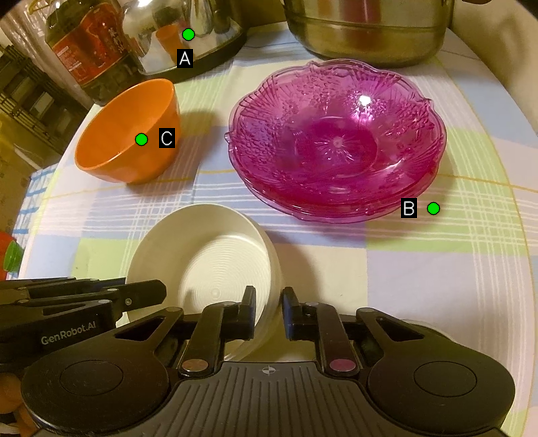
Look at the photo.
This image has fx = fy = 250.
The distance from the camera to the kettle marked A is 12 in.
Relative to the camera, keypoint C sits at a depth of 8 in.
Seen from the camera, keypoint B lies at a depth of 7 in.
